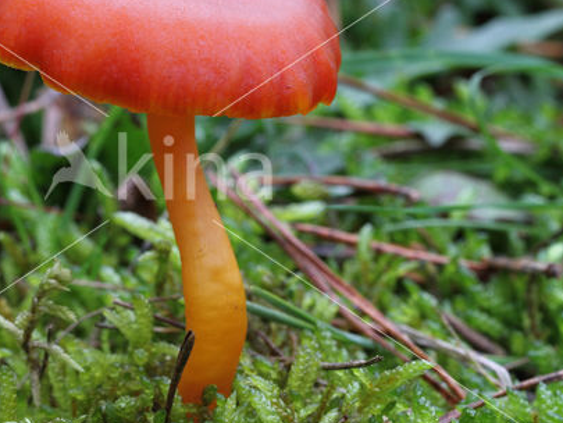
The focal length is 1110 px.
Q: How do the mushroom @ (166,60) and the dried twig @ (430,255) compare, which is closer to the camera? Return JSON.
A: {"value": "mushroom"}
